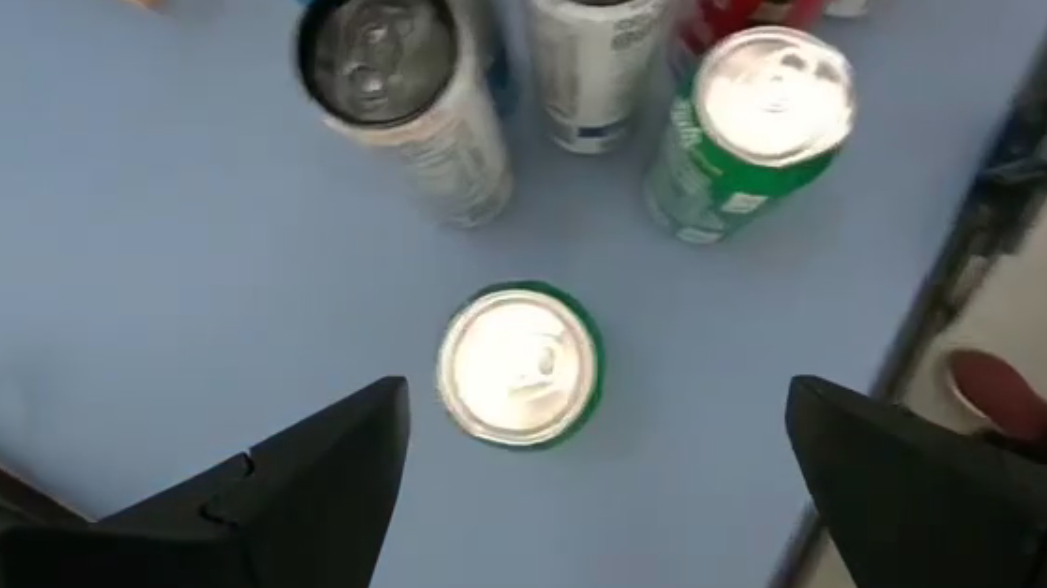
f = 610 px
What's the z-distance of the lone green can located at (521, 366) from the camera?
Roughly 215 millimeters from the viewpoint.
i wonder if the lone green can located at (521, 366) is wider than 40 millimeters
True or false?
True.
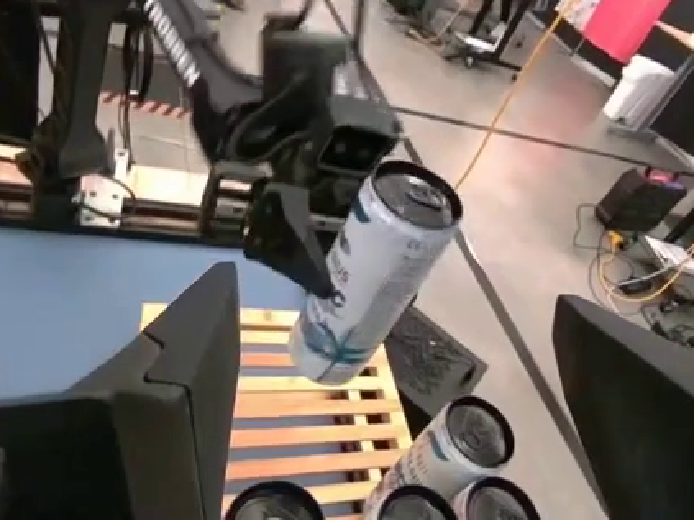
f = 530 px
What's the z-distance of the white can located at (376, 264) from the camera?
Roughly 295 millimeters from the viewpoint.
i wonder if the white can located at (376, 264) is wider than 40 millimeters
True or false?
True.
